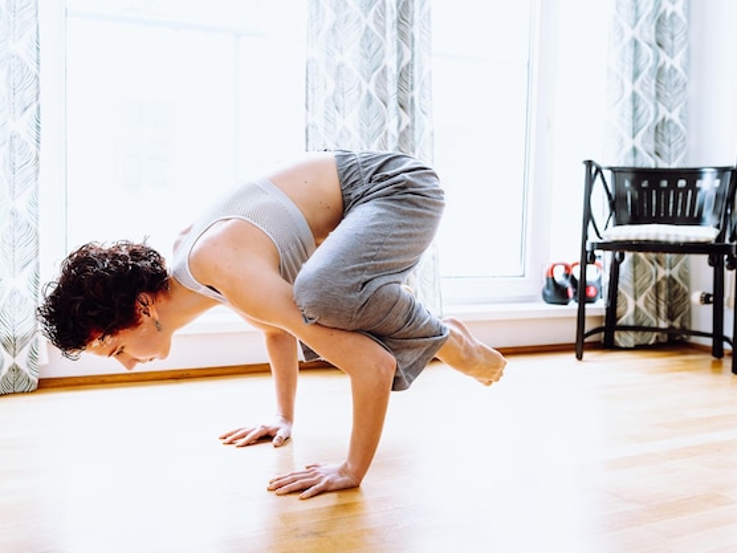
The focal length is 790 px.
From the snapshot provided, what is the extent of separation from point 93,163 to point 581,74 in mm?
2219

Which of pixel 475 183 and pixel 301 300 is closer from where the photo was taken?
pixel 301 300

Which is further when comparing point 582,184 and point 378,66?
point 582,184

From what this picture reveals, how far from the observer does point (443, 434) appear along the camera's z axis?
196 cm

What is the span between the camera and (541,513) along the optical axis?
4.65ft

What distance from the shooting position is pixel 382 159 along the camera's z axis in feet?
5.61

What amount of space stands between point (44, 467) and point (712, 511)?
1329 millimetres

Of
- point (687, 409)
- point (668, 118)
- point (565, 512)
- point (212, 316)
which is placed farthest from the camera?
point (668, 118)

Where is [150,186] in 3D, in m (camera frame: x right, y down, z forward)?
(-0.78, -0.32, 2.81)

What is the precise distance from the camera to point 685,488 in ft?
5.14

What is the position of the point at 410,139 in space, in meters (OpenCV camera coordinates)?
(0.15, -0.50, 2.91)

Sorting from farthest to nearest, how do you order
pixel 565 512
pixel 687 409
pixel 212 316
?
1. pixel 212 316
2. pixel 687 409
3. pixel 565 512

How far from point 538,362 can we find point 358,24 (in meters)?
1.43

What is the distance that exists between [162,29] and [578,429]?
1.95 meters

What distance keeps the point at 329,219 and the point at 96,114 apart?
1.43 metres

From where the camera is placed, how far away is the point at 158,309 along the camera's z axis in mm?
1616

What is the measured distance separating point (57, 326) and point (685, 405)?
177 cm

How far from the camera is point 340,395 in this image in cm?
239

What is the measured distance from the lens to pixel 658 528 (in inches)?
53.1

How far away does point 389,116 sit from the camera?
2.84 metres

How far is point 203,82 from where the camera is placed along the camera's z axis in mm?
2866

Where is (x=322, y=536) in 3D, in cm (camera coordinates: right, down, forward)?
(-8, 43, 129)

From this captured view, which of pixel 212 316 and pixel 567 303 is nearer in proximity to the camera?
pixel 212 316
